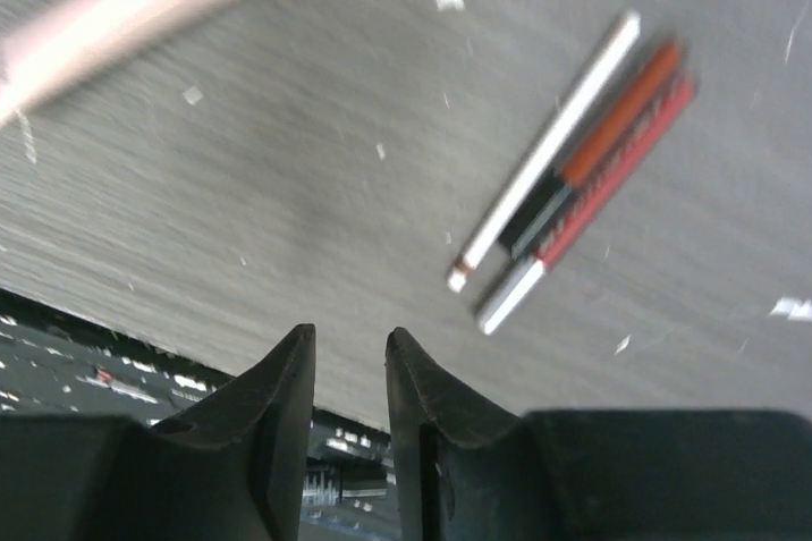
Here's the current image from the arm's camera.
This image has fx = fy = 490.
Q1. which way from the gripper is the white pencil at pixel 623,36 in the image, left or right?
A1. right

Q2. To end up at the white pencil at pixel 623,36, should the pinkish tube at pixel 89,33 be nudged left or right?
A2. right

